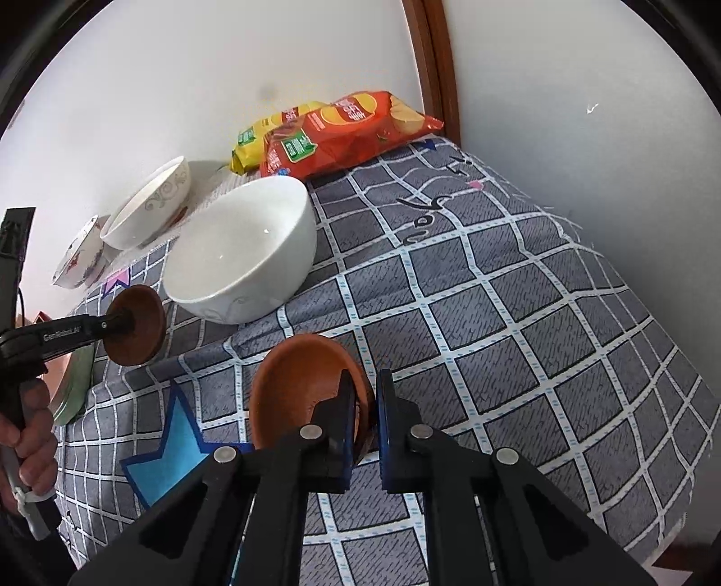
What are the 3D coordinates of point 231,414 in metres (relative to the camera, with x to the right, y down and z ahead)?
(-0.086, 0.068, 0.152)

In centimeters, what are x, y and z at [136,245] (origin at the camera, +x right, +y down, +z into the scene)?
(-35.6, -9.5, 31.3)

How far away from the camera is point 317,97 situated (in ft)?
1.260

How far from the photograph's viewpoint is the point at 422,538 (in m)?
0.096

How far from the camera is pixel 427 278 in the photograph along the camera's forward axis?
176 mm

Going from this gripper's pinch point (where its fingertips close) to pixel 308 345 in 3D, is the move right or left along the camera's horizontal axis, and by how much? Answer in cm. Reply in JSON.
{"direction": "left", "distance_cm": 2.8}

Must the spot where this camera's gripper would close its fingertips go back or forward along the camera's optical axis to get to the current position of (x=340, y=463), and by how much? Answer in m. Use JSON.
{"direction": "back", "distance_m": 0.061}

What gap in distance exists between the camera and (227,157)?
1.370 ft

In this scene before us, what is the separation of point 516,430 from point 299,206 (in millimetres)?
187

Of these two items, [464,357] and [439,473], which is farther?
[464,357]

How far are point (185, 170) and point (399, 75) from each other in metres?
0.408

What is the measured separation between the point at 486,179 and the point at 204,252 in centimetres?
26.4

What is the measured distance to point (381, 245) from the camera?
7.72 inches

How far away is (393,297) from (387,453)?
11.4 cm

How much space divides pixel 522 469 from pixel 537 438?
0.068 m

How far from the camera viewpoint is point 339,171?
0.923ft

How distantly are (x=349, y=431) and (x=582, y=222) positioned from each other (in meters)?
0.352

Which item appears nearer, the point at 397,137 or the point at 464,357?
the point at 464,357

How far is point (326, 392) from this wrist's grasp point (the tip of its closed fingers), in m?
0.021

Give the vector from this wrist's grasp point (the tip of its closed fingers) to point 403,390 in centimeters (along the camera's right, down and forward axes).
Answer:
(1.9, 0.8, 1.4)

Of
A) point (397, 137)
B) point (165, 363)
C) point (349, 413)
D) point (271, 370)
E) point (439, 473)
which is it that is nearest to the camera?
point (439, 473)

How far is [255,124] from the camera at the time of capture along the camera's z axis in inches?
13.10

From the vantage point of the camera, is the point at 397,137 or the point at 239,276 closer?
the point at 239,276

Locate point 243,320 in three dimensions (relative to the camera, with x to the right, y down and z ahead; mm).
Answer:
(-79, 8, 166)

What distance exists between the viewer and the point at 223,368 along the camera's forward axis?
0.564 feet

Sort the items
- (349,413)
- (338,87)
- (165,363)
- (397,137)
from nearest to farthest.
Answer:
1. (349,413)
2. (165,363)
3. (397,137)
4. (338,87)

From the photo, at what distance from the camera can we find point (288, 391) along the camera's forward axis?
128 mm
